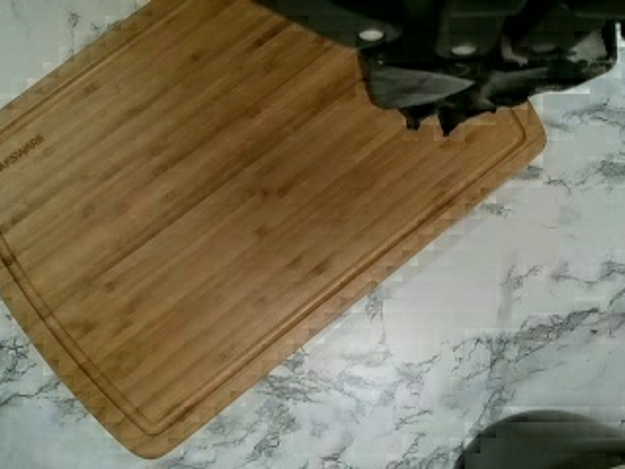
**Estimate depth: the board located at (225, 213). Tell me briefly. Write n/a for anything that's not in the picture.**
About 466 millimetres from the camera.

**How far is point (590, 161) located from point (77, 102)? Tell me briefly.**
Somewhere around 415 millimetres.

